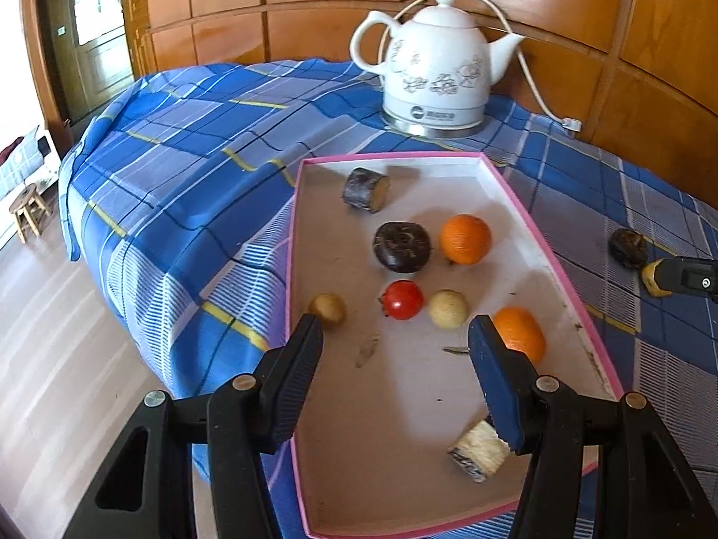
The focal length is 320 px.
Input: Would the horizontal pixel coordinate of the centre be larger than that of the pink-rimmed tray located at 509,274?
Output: no
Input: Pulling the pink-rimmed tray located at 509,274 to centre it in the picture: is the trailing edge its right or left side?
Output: right
